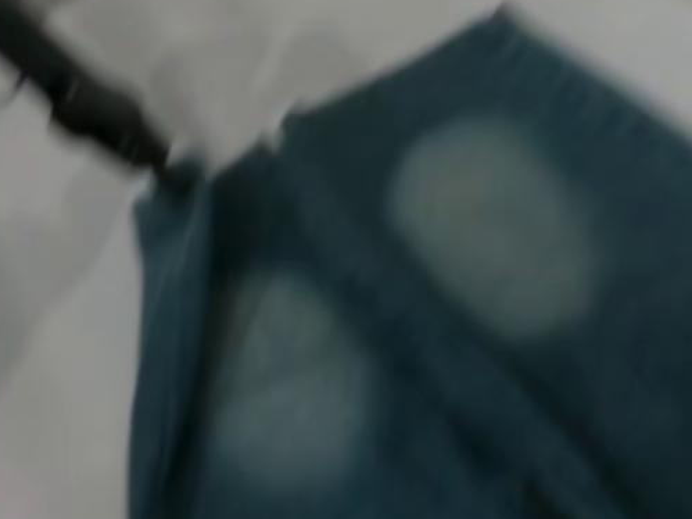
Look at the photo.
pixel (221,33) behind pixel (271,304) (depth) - 7.6 inches
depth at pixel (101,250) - 21.8 inches
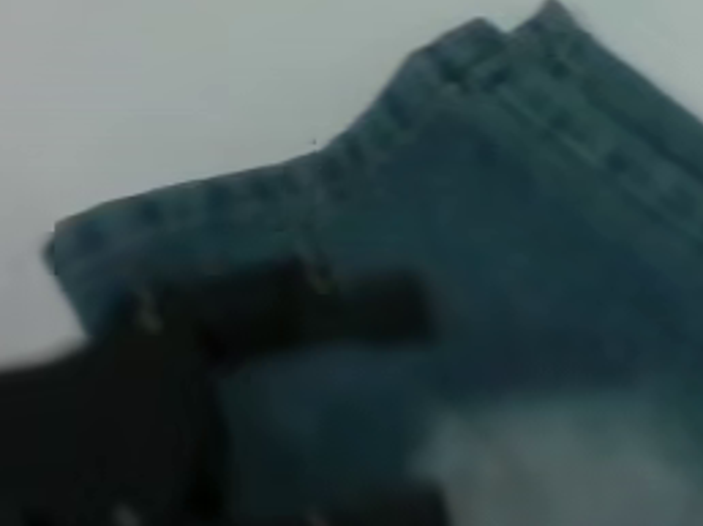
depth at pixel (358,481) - 19.0 inches
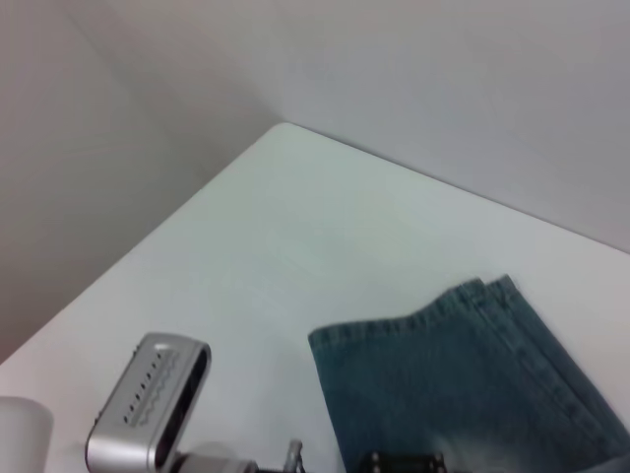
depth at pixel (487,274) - 21.8 inches
